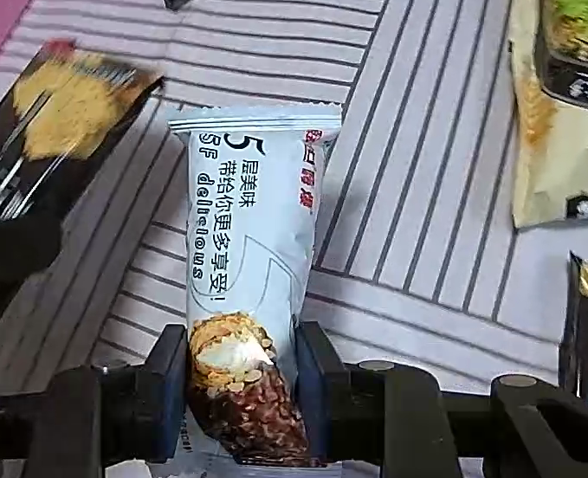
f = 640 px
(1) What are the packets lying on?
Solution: They are lying on a pale surface patterned with dark lines.
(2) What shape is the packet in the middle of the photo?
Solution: It is a long, narrow rectangle with flat sealed ends.
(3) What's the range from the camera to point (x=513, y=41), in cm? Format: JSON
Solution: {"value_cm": 22.8}
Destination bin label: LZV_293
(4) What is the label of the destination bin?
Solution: LZV_293
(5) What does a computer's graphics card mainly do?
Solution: It processes and produces the images that are shown on the screen.
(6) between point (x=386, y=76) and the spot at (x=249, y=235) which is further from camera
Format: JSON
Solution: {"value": "point (x=386, y=76)"}
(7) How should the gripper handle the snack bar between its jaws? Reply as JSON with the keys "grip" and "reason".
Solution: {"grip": "gentle, across the narrow sides", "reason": "squeezing too hard could crush the snack or tear the wrapper"}
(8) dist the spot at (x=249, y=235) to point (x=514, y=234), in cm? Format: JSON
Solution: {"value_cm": 11.3}
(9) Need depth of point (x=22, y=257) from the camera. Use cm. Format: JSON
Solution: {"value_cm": 16.1}
